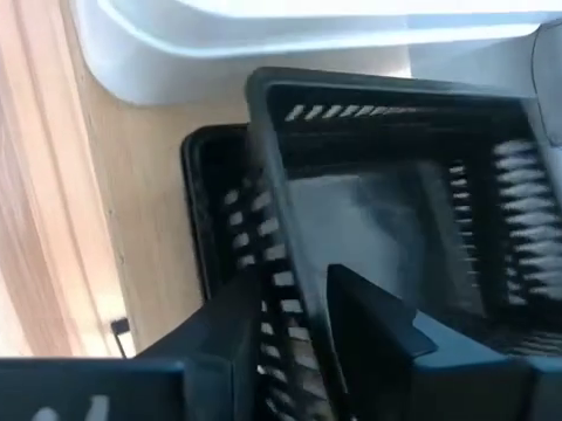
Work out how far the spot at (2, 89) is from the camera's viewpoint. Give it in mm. around 260 millimetres
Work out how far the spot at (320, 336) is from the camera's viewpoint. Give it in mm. around 97 millimetres
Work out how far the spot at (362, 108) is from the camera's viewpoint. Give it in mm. around 145 millimetres
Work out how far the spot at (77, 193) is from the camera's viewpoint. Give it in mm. around 284 millimetres
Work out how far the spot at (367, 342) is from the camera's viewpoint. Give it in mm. around 78 millimetres
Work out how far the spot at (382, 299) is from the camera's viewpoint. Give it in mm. around 83 millimetres
